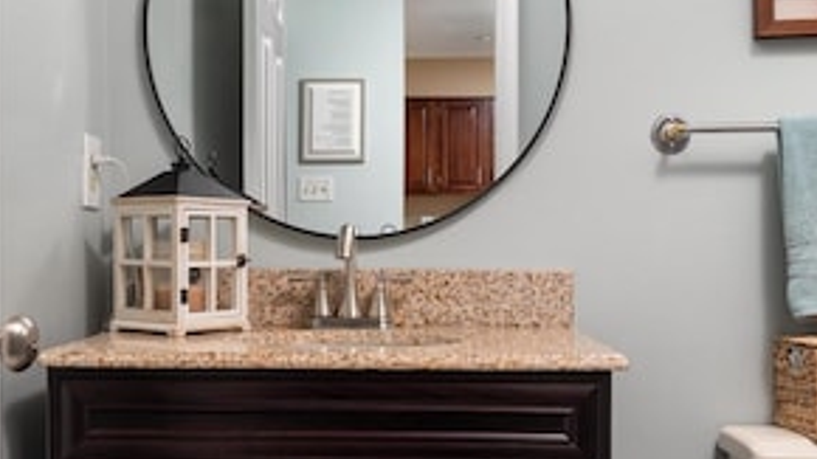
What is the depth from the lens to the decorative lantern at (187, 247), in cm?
150.6
